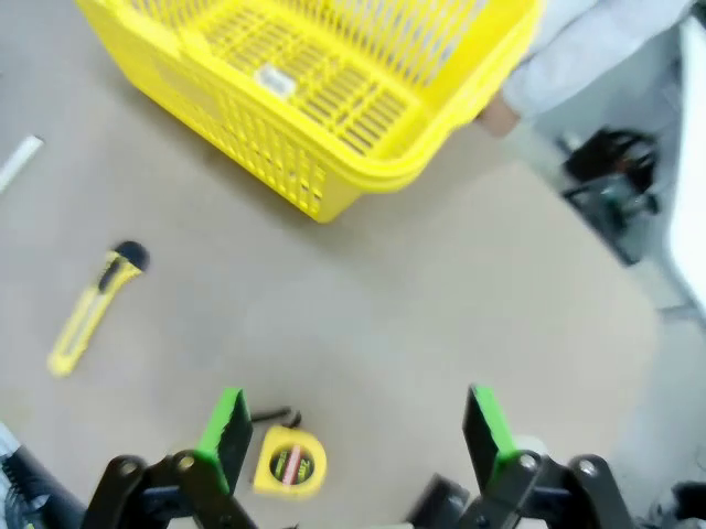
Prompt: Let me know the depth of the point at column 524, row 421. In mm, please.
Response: 354

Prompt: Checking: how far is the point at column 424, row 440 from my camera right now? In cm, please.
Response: 34.6

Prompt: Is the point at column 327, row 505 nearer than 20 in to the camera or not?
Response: Yes

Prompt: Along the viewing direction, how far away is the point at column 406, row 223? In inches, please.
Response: 15.0

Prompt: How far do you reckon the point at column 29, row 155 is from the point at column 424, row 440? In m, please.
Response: 0.552

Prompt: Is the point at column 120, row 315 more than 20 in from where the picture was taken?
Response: No

